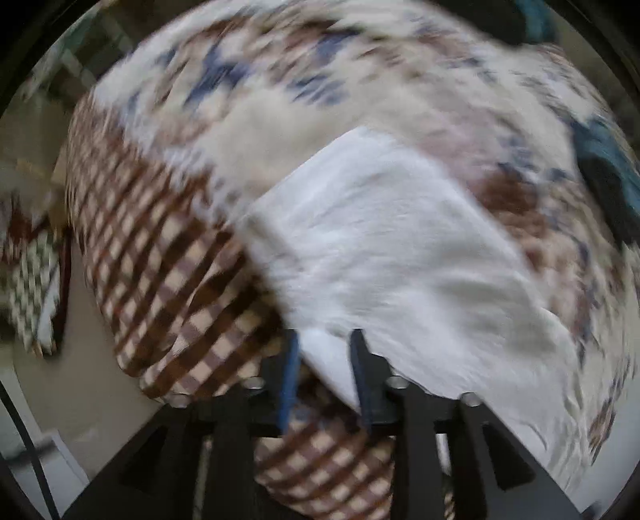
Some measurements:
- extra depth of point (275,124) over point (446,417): 181 millimetres
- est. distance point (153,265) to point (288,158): 177 millimetres
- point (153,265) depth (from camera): 209 millimetres
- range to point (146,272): 208 millimetres
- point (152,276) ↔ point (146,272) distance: 10 millimetres
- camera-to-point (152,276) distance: 207 millimetres
